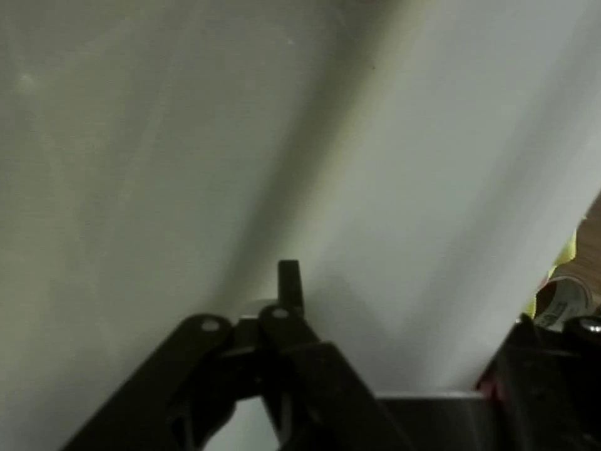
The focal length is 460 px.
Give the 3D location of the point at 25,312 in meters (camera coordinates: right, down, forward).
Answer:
(-0.128, 0.040, 0.208)

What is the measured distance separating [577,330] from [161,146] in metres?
0.17

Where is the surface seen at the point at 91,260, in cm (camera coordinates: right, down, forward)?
(-9.7, 1.6, 20.9)

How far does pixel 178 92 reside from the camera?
0.19 metres

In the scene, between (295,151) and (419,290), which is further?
(295,151)

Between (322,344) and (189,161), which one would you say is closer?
(322,344)

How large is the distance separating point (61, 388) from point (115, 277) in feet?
0.20

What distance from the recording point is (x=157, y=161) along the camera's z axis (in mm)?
201

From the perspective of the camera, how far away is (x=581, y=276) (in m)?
0.55

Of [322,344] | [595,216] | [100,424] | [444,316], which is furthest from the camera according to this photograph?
[595,216]

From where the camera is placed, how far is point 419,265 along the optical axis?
0.15 m

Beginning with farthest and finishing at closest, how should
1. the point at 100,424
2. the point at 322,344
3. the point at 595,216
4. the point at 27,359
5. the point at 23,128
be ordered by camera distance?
the point at 595,216 → the point at 27,359 → the point at 23,128 → the point at 322,344 → the point at 100,424

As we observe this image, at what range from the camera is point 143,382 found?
9.5cm

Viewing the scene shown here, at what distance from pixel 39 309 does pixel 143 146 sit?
9.2 cm

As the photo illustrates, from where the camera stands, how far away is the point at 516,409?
3.27 inches

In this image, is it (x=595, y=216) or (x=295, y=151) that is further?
(x=595, y=216)

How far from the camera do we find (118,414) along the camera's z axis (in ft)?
0.28

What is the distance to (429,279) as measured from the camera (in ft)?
0.48

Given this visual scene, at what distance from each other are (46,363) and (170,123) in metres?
0.13

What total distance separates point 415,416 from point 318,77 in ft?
0.49

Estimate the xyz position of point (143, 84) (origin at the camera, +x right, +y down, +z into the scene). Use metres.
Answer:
(-0.067, -0.059, 0.192)

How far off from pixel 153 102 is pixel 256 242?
0.250 feet

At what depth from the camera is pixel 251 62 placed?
194 mm
